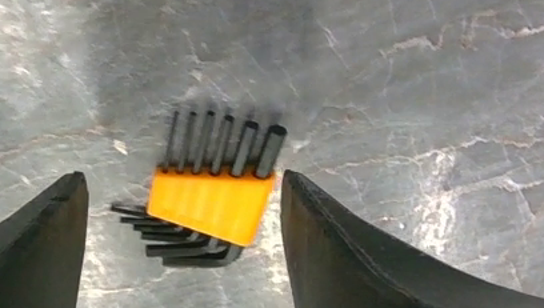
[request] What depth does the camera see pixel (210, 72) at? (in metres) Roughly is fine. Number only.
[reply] 0.15
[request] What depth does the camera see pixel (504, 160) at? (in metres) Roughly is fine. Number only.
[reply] 0.19
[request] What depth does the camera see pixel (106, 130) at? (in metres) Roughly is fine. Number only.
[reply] 0.16
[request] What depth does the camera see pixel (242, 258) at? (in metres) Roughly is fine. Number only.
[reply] 0.21
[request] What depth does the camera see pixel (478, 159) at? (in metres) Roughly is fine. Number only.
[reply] 0.19
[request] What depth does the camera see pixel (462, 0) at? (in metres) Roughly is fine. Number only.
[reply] 0.15
